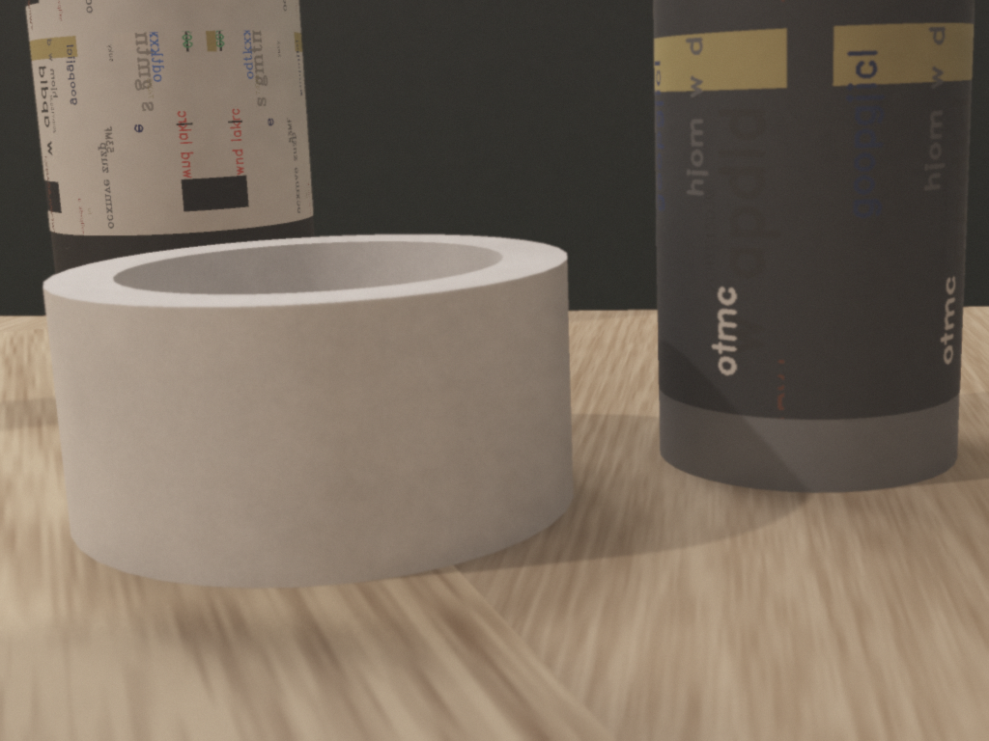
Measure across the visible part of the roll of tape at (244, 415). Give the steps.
Physical size ~ 9.4 cm
Endpoints: (59, 429), (570, 393)
Size in pixels = sqrt((570 - 59)**2 + (429 - 393)**2) = 512 px
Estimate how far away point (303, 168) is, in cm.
44.3
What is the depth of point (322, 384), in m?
0.215
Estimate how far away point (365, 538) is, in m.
0.222
